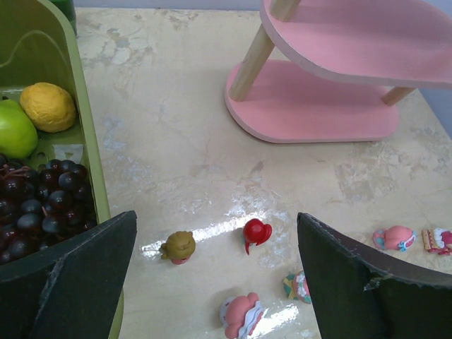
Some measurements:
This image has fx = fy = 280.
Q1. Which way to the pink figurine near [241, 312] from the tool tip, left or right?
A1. Right

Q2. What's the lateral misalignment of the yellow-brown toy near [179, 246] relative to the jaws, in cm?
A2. Left 5 cm

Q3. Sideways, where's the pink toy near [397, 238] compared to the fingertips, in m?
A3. Right 0.28 m

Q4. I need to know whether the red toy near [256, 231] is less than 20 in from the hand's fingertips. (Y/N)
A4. Y

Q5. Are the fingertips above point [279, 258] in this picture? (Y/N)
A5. Y

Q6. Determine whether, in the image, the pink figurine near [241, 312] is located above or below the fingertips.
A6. Below

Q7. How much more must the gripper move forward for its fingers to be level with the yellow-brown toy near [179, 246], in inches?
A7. ~3 in

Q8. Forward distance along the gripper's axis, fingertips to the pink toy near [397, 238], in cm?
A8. ~13 cm

